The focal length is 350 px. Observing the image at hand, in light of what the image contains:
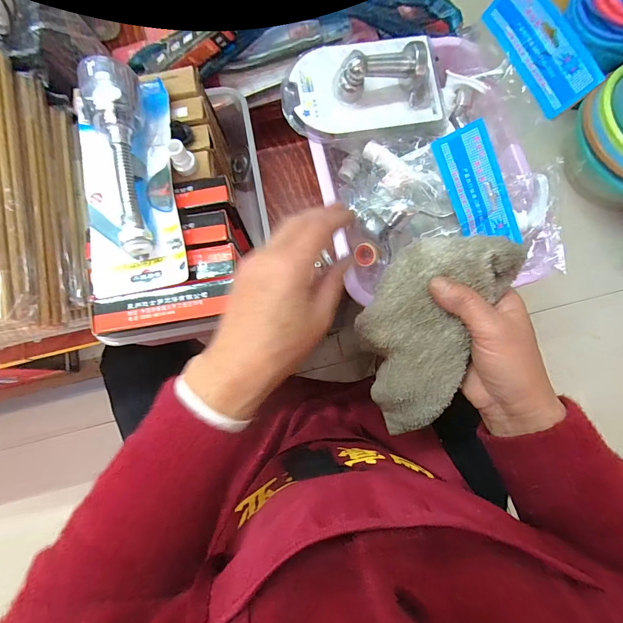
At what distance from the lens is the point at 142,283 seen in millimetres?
315

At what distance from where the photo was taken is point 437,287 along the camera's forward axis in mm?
253

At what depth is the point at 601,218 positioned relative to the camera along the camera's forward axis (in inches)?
36.78

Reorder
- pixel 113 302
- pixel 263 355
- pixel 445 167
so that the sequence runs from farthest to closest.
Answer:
pixel 445 167 → pixel 113 302 → pixel 263 355

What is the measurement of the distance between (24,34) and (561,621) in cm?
63.7

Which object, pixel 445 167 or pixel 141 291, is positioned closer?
pixel 141 291

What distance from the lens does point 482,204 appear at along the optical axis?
1.126 ft

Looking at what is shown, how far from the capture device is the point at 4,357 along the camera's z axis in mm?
416

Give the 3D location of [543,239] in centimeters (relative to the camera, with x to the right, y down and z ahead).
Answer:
(22.7, -7.0, 34.5)

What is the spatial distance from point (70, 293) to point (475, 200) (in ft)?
1.343

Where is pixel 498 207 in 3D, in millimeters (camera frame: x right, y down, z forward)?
(180, -101, 341)

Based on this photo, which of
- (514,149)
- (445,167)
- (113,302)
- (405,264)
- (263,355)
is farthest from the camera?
(514,149)

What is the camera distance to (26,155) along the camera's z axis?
35.2cm

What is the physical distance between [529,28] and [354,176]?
0.216 m

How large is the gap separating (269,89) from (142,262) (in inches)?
10.63

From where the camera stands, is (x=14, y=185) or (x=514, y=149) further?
(x=514, y=149)

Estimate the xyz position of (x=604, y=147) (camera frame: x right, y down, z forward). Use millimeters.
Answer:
(713, -397, 857)

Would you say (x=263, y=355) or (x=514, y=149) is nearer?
(x=263, y=355)

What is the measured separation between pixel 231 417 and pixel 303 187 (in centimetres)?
33.4

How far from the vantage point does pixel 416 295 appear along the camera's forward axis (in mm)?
266

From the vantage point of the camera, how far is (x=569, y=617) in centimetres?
14.9

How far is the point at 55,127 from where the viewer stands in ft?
1.306

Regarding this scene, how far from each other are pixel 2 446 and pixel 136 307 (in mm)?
1015
